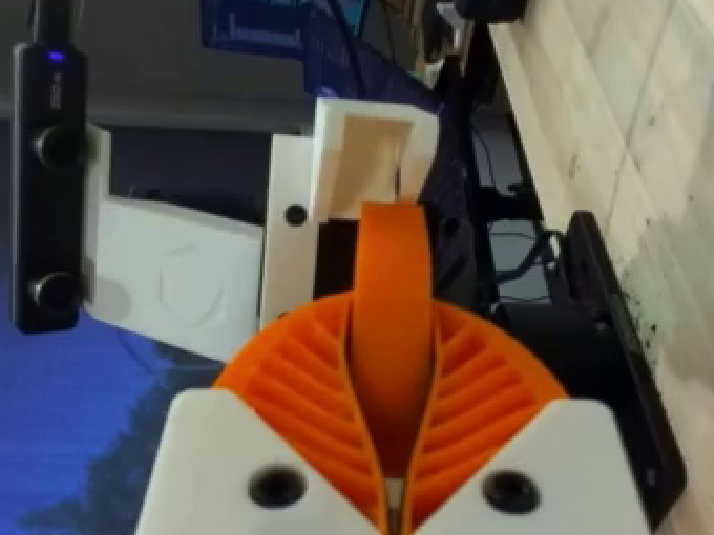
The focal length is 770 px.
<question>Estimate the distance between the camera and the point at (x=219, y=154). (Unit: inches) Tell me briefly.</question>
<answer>Estimated at 119.2 inches.</answer>
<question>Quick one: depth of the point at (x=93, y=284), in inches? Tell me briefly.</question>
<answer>Looks like 13.5 inches.</answer>
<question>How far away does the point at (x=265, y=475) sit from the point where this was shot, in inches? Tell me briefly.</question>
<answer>Depth: 5.2 inches.</answer>
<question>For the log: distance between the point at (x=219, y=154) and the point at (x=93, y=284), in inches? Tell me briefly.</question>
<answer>Approximately 108.4 inches.</answer>
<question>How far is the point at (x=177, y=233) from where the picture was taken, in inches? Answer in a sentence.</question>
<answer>That's 12.7 inches.</answer>
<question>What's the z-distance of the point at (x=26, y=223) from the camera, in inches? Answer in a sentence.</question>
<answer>I'd estimate 12.8 inches.</answer>
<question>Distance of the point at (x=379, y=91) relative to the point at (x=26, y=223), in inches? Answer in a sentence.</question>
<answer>It comes to 25.8 inches.</answer>
